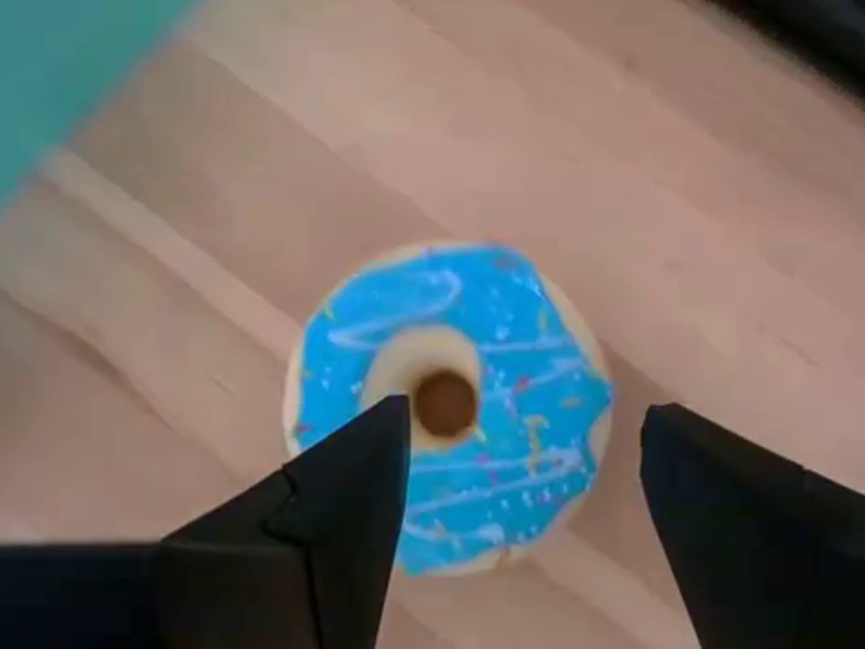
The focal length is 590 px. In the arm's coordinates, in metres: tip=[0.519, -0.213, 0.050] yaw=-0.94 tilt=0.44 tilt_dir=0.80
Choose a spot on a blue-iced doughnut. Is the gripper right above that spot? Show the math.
Blue-iced doughnut: at (447, 401)
Where the gripper would land: (530, 409)
Gap right in the image ≈ -0.021 m
Gap up in the image ≈ 0.002 m
Image right, in the arm's axes = (cos(yaw), sin(yaw)) = (cos(-0.94), sin(-0.94)) = (0.590, -0.808)
Image up, in the arm's axes = (-sin(yaw), cos(yaw)) = (0.808, 0.590)
Move = gap right × image right + gap up × image up = -0.021 × (0.590, -0.808) + 0.002 × (0.808, 0.590) = (-0.011, 0.018) m
Goal = tip + move = (0.519, -0.213) + (-0.011, 0.018) = (0.508, -0.195) m
Length of the move = √((-0.011)² + 0.018²) = 0.021 m
Lined up (within 0.02 m)? 0.021 ≥ 0.02, so no
